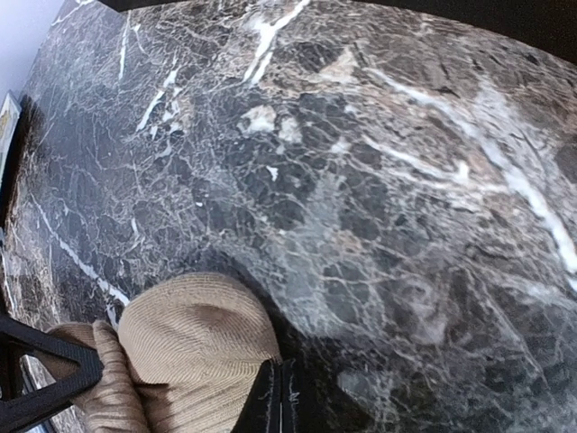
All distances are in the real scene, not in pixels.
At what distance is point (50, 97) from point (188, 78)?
0.236 meters

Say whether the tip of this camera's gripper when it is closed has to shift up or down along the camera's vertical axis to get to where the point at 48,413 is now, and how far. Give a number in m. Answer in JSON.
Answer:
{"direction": "down", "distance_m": 0.051}

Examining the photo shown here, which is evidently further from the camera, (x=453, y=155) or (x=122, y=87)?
(x=122, y=87)

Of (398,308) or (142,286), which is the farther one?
(142,286)

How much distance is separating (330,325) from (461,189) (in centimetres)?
5.7

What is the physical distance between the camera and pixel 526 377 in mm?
62

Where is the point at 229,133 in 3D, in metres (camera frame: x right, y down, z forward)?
(-0.020, -0.033, 0.119)

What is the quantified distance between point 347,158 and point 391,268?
0.037m

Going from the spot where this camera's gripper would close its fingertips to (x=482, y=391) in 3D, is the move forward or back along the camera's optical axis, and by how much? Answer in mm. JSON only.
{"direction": "back", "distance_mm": 26}

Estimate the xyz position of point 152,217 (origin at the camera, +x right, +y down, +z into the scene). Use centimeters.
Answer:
(-6.0, 0.0, 13.7)

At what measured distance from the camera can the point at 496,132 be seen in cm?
7.4

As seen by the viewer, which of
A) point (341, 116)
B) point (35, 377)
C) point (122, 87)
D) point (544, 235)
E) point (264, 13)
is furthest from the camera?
point (35, 377)

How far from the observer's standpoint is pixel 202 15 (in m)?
0.138

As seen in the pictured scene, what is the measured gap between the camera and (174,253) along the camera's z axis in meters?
0.128

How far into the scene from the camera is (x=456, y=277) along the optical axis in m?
0.077

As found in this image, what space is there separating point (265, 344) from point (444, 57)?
11.1 centimetres

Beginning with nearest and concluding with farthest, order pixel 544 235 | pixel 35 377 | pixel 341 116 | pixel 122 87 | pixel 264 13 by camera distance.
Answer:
pixel 544 235 < pixel 341 116 < pixel 264 13 < pixel 122 87 < pixel 35 377

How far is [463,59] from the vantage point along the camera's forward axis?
0.079 metres

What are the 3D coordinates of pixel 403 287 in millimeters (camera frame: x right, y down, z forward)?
(36, 20, 84)

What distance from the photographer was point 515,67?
0.070 m

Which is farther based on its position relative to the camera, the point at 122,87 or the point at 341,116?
the point at 122,87

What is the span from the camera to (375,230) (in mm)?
90

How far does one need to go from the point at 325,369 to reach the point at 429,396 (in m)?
0.035

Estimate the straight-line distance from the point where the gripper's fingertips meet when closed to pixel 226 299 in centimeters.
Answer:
3.1

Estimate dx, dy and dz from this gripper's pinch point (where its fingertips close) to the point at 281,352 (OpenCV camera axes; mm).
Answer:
(0, -5, 6)

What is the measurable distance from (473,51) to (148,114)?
0.495 feet

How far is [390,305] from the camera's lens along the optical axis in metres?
0.085
